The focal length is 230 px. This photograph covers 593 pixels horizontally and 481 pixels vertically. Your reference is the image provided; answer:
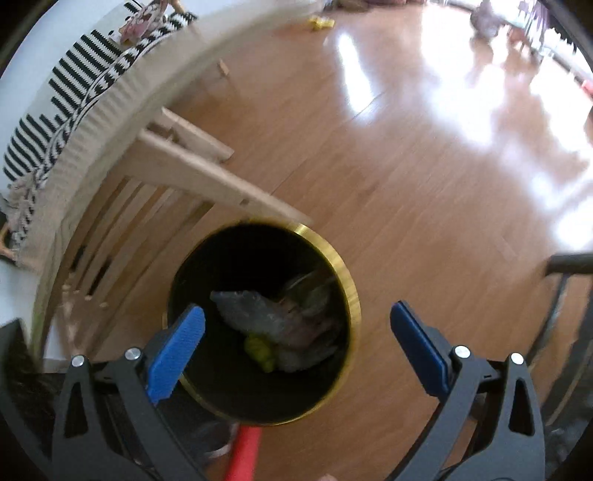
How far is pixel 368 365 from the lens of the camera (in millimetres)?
431

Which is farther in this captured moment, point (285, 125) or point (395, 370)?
point (285, 125)

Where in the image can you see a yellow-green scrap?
(259, 351)

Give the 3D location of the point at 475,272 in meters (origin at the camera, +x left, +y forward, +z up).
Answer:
(-0.435, 0.429, -0.071)

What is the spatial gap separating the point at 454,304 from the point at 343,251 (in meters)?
0.303

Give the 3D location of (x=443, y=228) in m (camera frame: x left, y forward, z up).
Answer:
(-0.360, 0.480, 0.038)

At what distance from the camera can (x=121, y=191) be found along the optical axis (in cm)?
46.4

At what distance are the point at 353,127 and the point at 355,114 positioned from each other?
71 mm

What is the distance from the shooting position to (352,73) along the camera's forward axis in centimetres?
74.5

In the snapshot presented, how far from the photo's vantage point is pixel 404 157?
0.564 meters

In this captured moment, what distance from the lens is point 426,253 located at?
47.4 cm

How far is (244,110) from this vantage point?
0.813 metres

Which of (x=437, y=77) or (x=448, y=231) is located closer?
(x=448, y=231)

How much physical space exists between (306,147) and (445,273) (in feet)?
1.725

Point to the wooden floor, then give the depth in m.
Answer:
(370,166), 0.580 m

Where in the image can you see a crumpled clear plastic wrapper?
(267, 315)

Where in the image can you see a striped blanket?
(74, 92)

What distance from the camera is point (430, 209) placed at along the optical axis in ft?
1.645

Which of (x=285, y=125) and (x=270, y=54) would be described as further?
(x=270, y=54)

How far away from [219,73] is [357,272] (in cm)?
141.5

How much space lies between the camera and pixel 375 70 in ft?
2.371
